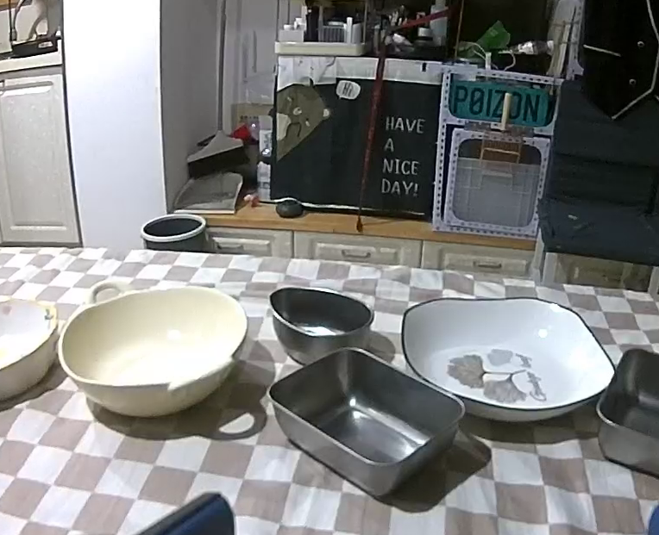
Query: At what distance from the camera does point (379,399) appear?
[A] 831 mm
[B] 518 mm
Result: [B] 518 mm
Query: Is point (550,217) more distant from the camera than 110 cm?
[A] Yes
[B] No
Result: [A] Yes
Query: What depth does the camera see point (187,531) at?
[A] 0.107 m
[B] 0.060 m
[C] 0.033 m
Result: [A] 0.107 m
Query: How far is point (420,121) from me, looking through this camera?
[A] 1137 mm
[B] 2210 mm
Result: [B] 2210 mm
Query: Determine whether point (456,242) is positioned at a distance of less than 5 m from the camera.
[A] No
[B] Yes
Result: [B] Yes
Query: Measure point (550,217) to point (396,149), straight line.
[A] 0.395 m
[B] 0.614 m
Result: [B] 0.614 m
